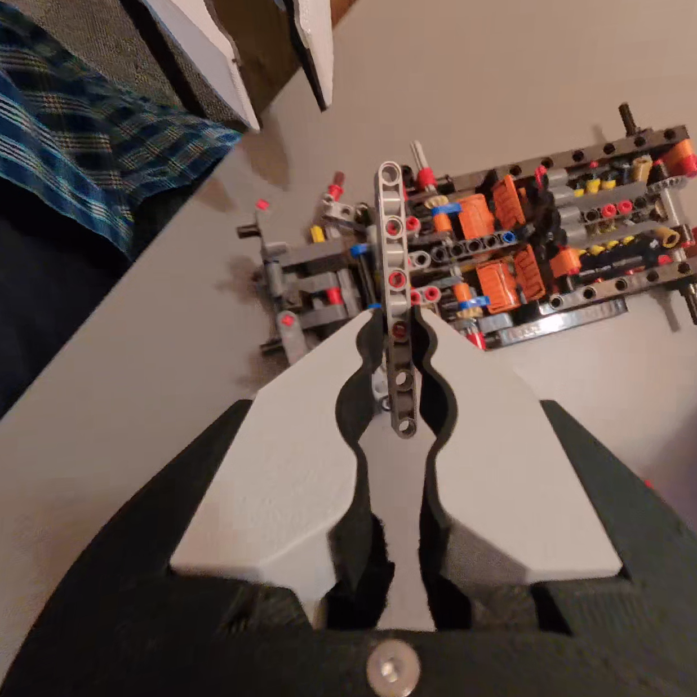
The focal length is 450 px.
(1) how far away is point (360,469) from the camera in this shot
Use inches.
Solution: 3.1 in
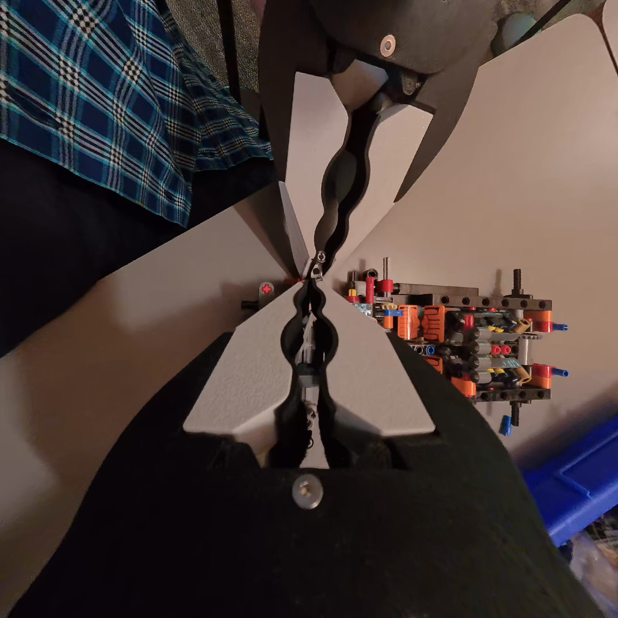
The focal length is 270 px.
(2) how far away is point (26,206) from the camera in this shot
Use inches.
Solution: 4.3 in
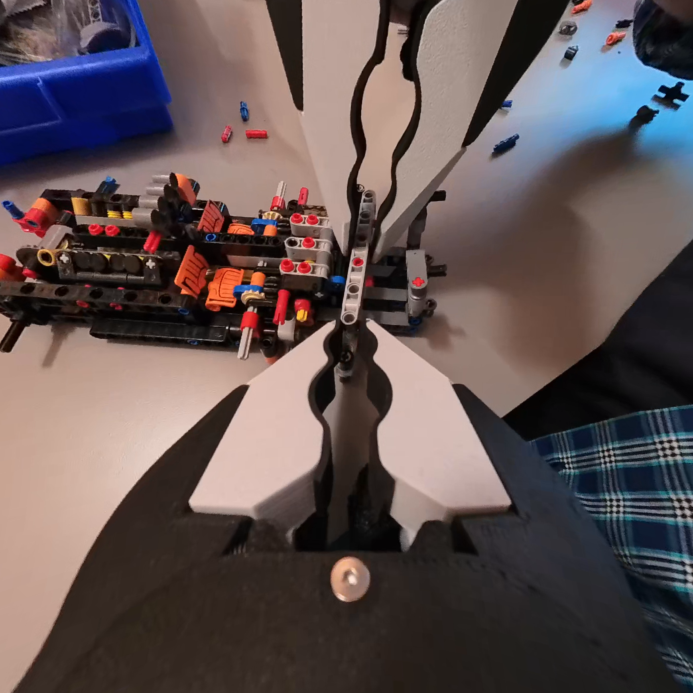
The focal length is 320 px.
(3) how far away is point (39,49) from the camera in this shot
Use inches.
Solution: 8.9 in
